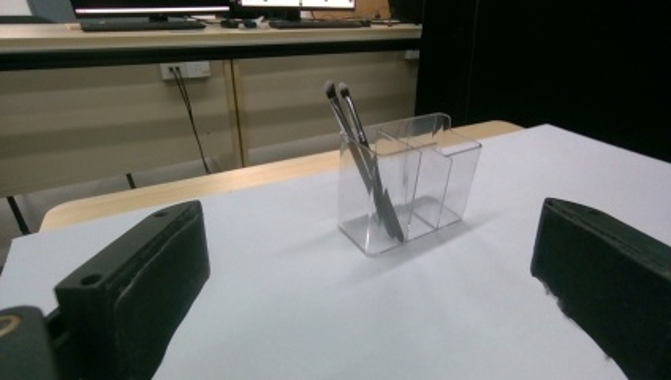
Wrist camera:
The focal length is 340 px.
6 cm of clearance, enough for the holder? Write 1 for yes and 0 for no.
0

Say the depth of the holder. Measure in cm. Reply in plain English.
Depth: 28.6 cm.

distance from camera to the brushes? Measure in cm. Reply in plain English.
The depth is 27.9 cm.

